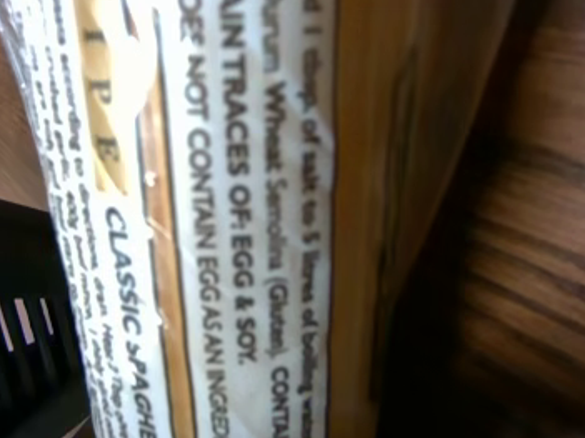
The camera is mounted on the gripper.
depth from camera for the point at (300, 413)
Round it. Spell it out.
Two inches
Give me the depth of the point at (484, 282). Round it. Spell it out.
Three inches
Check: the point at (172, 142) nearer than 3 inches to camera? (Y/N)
Y
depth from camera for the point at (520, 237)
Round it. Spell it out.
Three inches
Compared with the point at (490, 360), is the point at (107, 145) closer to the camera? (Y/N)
Y
